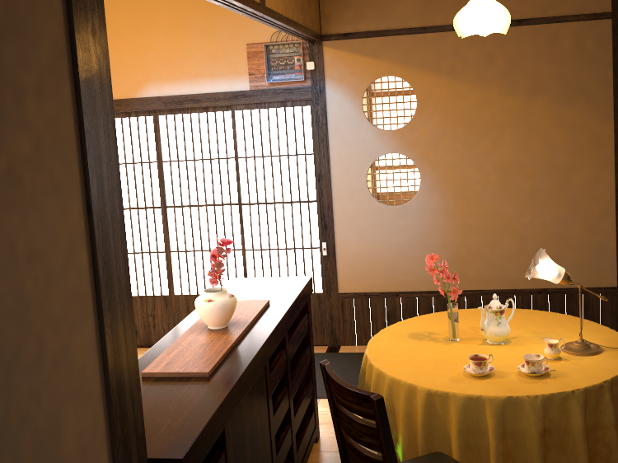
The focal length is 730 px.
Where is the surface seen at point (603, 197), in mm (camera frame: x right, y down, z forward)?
(2211, -256, 5428)

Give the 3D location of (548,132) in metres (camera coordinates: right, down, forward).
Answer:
(1.80, -0.75, 5.41)

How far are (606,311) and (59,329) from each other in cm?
480

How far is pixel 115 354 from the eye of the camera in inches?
78.2

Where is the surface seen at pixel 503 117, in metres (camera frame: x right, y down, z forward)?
(1.47, -0.86, 5.45)

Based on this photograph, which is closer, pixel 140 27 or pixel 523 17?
pixel 523 17

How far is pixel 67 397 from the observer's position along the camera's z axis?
5.79 ft

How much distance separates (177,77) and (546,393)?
393 centimetres

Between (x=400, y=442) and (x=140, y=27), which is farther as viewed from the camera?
(x=140, y=27)

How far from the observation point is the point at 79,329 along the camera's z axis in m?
1.83

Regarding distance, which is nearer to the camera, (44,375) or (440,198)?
(44,375)

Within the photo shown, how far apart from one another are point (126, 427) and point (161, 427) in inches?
13.7

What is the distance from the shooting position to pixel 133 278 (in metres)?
8.48

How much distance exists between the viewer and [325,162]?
18.9ft

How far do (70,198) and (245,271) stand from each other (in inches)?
168

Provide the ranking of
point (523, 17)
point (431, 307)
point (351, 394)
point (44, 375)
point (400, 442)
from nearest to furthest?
point (44, 375) → point (351, 394) → point (400, 442) → point (523, 17) → point (431, 307)

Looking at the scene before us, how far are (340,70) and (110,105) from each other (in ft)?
12.5

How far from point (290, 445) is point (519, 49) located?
3373mm

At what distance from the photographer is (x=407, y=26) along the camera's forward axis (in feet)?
17.9

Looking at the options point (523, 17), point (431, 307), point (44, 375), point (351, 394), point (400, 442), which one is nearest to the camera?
point (44, 375)

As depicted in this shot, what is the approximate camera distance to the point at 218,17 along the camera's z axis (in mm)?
5696

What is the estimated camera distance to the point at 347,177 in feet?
18.9

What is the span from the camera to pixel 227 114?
787 cm
